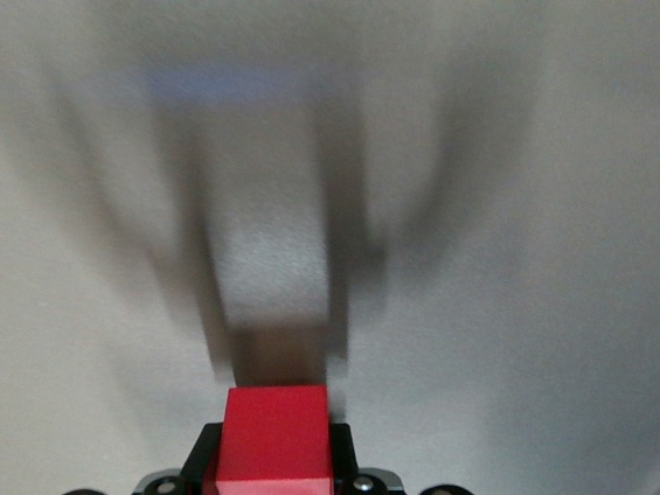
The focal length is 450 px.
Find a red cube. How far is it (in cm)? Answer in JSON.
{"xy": [277, 455], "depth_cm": 14.2}
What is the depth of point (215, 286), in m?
0.149
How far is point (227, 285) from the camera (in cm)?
14.9
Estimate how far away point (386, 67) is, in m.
0.115
